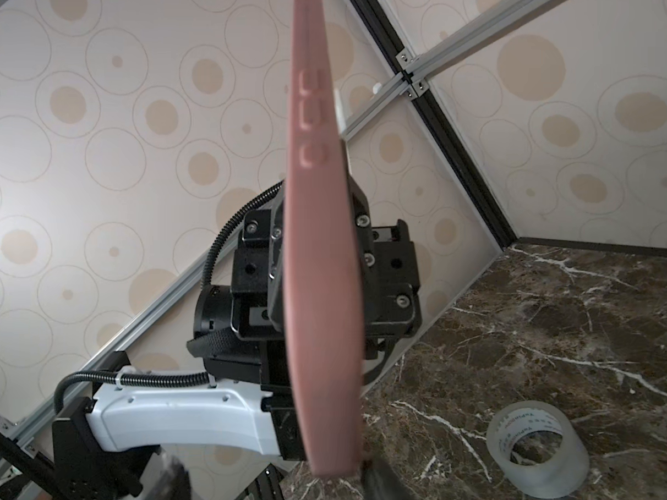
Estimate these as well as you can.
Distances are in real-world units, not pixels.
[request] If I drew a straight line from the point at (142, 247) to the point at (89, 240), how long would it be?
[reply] They're about 0.094 m apart.
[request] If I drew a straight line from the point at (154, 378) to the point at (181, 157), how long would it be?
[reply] They're about 0.470 m apart.
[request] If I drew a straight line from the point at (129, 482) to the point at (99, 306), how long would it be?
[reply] They're about 0.414 m apart.
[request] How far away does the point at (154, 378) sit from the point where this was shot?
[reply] I'd say 0.308 m.
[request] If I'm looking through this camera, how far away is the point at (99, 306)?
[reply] Estimated at 0.634 m.
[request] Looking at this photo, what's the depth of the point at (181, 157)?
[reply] The depth is 0.671 m.
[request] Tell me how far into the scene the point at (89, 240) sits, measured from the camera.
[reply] Somewhere near 0.618 m.
